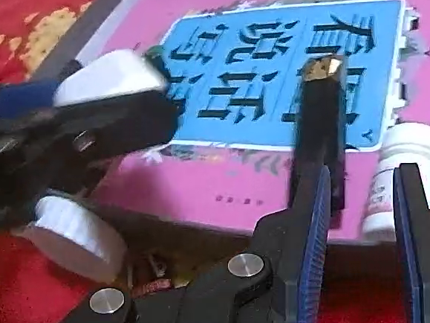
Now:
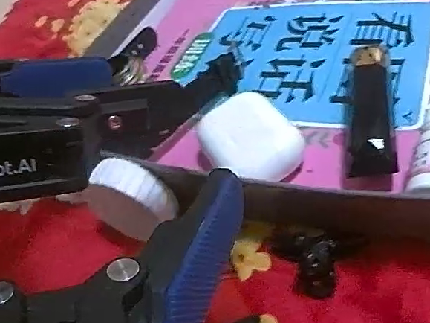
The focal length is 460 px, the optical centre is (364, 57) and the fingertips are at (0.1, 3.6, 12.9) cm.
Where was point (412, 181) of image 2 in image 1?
[368, 221]
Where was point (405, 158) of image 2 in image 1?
[362, 190]
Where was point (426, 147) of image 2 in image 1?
[384, 179]
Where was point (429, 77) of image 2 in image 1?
[392, 88]
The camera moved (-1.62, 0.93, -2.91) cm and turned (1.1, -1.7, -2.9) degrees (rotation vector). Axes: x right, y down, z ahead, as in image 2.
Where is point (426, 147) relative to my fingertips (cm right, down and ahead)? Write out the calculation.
In image 1: (384, 179)
Lens distortion: small
Corrected for the turn = (384, 179) rotated by (-1.1, 1.7, 2.9) degrees = (391, 190)
Parallax in y = 190 - 147 = 43 px
Pixels from centre = 190 - 57 = 133 px
Depth = (focal length × move down - pixels from centre × move ahead) / parallax = (460 × 0.93 - 133 × (-2.91)) / 43 = (427.8 - (-387.03)) / 43 = 814.83 / 43 = 18.9 cm
Right of the camera = (x - centre x) × depth / focal length = (426 - 364) × 18.9 / 460 = 2.5 cm
Down from the camera = (y - centre y) × depth / focal length = (147 - 57) × 18.9 / 460 = 3.7 cm
Offset = (right, down, depth) - fingertips = (2.5, 3.7, 18.9) - (0.1, 3.6, 12.9) = (2.4, 0.1, 6.0) cm
If I closed now, would that point be between the fingertips? no
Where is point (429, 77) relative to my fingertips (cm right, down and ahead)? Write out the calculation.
In image 1: (392, 88)
Lens distortion: small
Corrected for the turn = (392, 88) rotated by (-1.1, 1.7, 2.9) degrees = (404, 99)
Parallax in x = 404 - 429 = -25 px
Pixels from centre = 404 - 364 = 40 px
Depth = (focal length × move right - pixels from centre × move ahead) / parallax = (460 × (-1.62) - 40 × (-2.91)) / (-25) = (-745.2 - (-116.4)) / (-25) = -628.8 / (-25) = 25.2 cm
Right of the camera = (x - centre x) × depth / focal length = (429 - 364) × 25.2 / 460 = 3.6 cm
Down from the camera = (y - centre y) × depth / focal length = (77 - 57) × 25.2 / 460 = 1.1 cm
Offset = (right, down, depth) - fingertips = (3.6, 1.1, 25.2) - (0.1, 3.6, 12.9) = (3.5, -2.5, 12.3) cm
If I closed now, would that point be between the fingertips? no
